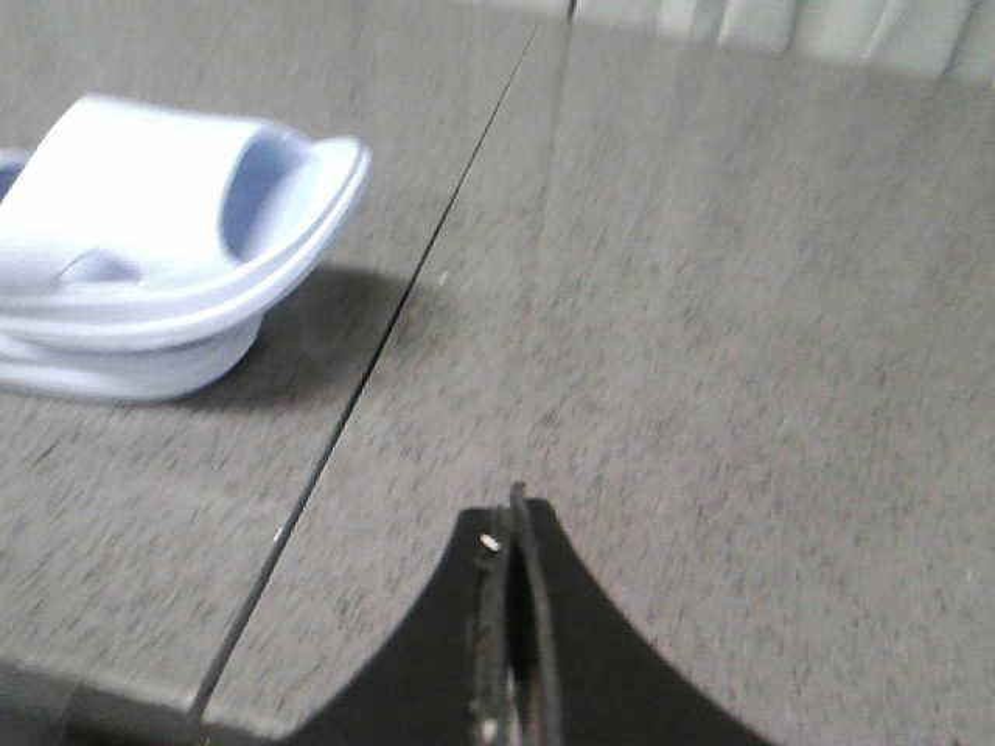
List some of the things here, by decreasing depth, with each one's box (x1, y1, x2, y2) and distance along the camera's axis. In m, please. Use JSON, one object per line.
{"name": "white slipper", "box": [0, 317, 260, 403], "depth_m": 0.308}
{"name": "white slipper", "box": [0, 96, 368, 351], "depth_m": 0.278}

